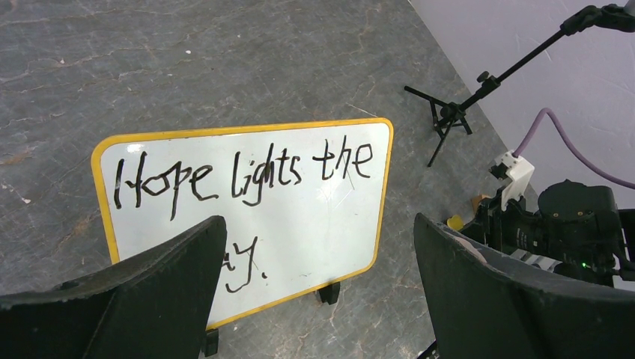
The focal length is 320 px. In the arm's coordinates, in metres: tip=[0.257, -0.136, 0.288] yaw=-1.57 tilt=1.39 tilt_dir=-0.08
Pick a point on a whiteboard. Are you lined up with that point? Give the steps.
Whiteboard: at (298, 205)
Where the gripper would land, going straight down: (231, 294)
Offset right in the image ≈ 0.050 m
Offset up in the image ≈ 0.086 m
Image right, in the arm's axes = (cos(yaw), sin(yaw)) = (cos(-1.57), sin(-1.57)) = (0.001, -1.000)
Image up, in the arm's axes = (-sin(yaw), cos(yaw)) = (1.000, 0.001)
Move = offset right * image right + offset up * image up = 0.050 * (0.001, -1.000) + 0.086 * (1.000, 0.001) = (0.086, -0.050) m
New position = tip + move = (0.257, -0.136) + (0.086, -0.050) = (0.343, -0.186) m
Length of the move = sqrt(0.086^2 + (-0.050)^2) = 0.099 m
Lined up (within 0.02 m)? 0.099 >= 0.02, so no
